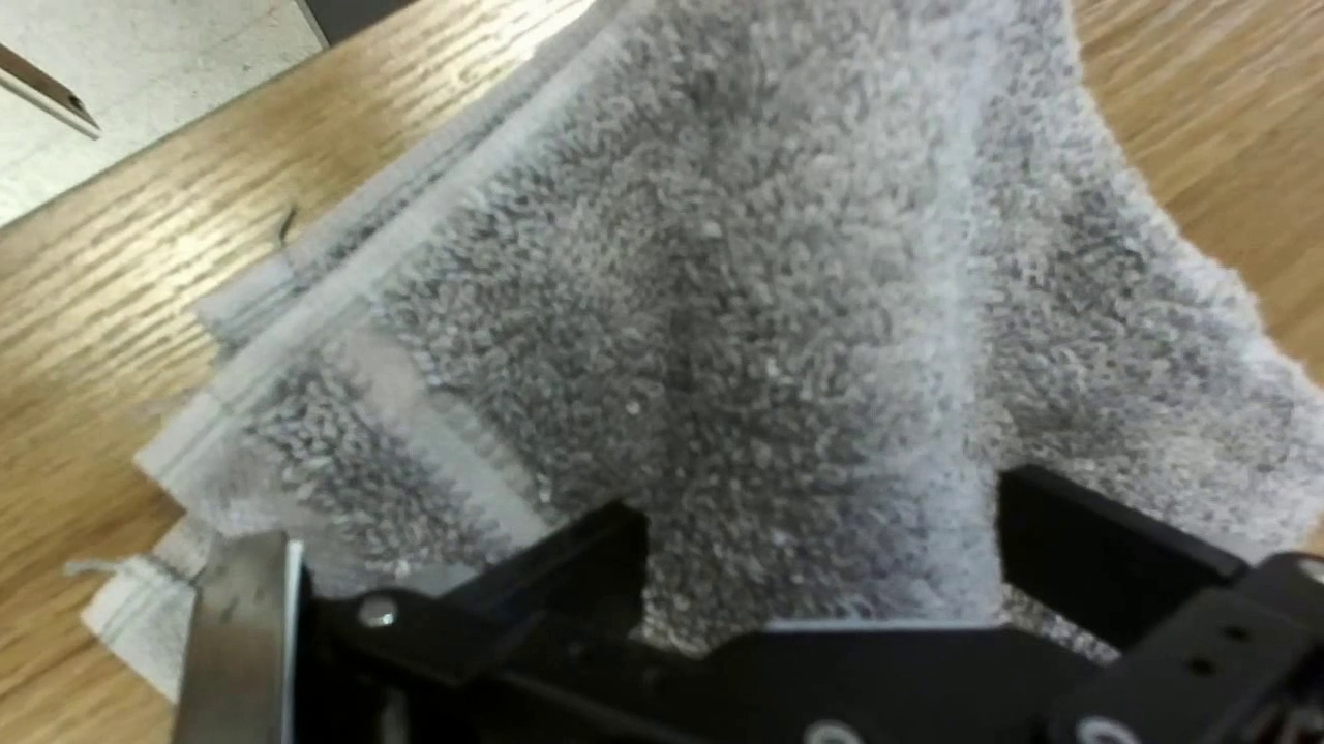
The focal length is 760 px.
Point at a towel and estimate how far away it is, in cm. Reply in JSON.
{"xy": [808, 259], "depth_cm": 11.4}
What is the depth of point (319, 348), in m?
0.123
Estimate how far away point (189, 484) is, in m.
0.121
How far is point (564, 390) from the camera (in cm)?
13.4
